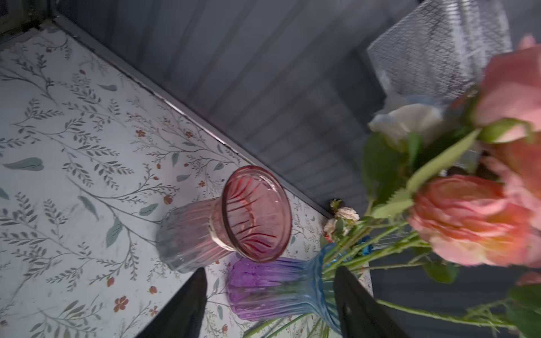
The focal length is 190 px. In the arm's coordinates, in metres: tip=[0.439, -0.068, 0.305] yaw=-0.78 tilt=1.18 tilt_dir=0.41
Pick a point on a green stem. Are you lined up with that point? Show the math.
Green stem: at (284, 326)
Where the gripper would land if it went straight down: (132, 293)
Offset right in the image ≈ 0.296 m
Offset up in the image ≈ -0.053 m
Image right, in the arm's axes = (cos(yaw), sin(yaw)) = (cos(-0.78), sin(-0.78)) = (0.711, -0.703)
Image up, in the arm's axes = (-sin(yaw), cos(yaw)) = (0.703, 0.711)
Move = offset right · image right + offset up · image up = 0.296 · (0.711, -0.703) + (-0.053) · (0.703, 0.711) = (0.173, -0.246) m
Goal = tip + move = (0.439, -0.068) + (0.173, -0.246) = (0.612, -0.314) m
Length of the move = √(0.173² + (-0.246)²) = 0.301 m
Lined up (within 0.02 m)? 0.301 ≥ 0.02, so no
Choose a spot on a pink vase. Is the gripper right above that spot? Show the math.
Pink vase: at (188, 243)
Where the gripper would land if it went straight down: (132, 293)
Offset right in the image ≈ 0.026 m
Offset up in the image ≈ 0.051 m
Image right, in the arm's axes = (cos(yaw), sin(yaw)) = (cos(-0.78), sin(-0.78)) = (0.711, -0.703)
Image up, in the arm's axes = (-sin(yaw), cos(yaw)) = (0.703, 0.711)
Move = offset right · image right + offset up · image up = 0.026 · (0.711, -0.703) + 0.051 · (0.703, 0.711) = (0.054, 0.018) m
Goal = tip + move = (0.439, -0.068) + (0.054, 0.018) = (0.493, -0.050) m
Length of the move = √(0.054² + 0.018²) = 0.057 m
Lined up (within 0.02 m)? 0.057 ≥ 0.02, so no
